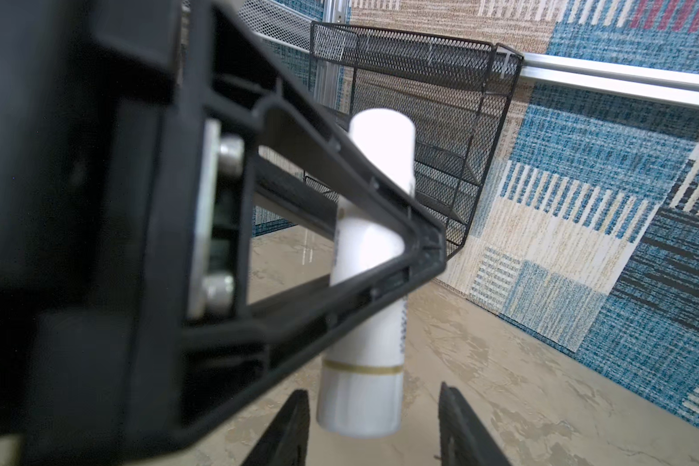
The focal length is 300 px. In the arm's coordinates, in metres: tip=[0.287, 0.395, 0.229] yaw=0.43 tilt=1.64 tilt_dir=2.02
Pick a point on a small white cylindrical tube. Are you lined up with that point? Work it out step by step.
Small white cylindrical tube: pixel (360, 395)
Spot straight below the gripper: (372, 409)
Error right in the image ≈ -0.006 m
Error up in the image ≈ -0.009 m (measured in the arm's xy plane; from this camera angle, the point appears above the landing spot)
Image right, in the arm's axes = (cos(yaw), sin(yaw)) = (cos(0.43), sin(0.43)) = (0.909, 0.417)
Image up, in the arm's axes = (-sin(yaw), cos(yaw)) = (-0.417, 0.909)
Move = error right · image right + error up · image up = -0.006 · (0.909, 0.417) + (-0.009) · (-0.417, 0.909) = (-0.002, -0.011) m
Target = tip + move = (0.287, 0.395) + (-0.002, -0.011) = (0.285, 0.384) m
Distance to move = √((-0.002)² + (-0.011)²) = 0.011 m
Lined up (within 0.02 m)? 0.011 < 0.02, so yes
